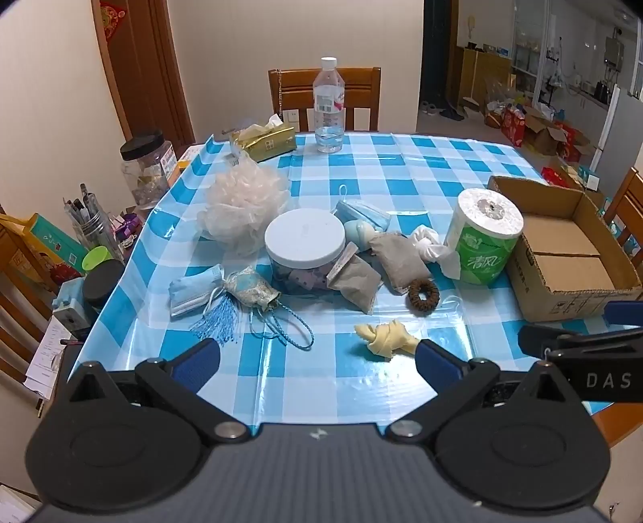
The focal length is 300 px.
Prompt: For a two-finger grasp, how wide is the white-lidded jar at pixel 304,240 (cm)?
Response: 9.3cm

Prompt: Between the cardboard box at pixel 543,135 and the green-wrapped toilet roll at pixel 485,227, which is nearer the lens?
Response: the green-wrapped toilet roll

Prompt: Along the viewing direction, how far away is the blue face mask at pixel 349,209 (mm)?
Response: 441mm

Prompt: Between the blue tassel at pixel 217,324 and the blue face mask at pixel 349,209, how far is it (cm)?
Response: 24.8cm

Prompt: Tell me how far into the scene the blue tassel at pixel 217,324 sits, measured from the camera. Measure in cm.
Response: 35.5cm

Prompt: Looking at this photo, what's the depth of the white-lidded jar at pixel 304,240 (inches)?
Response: 13.7in

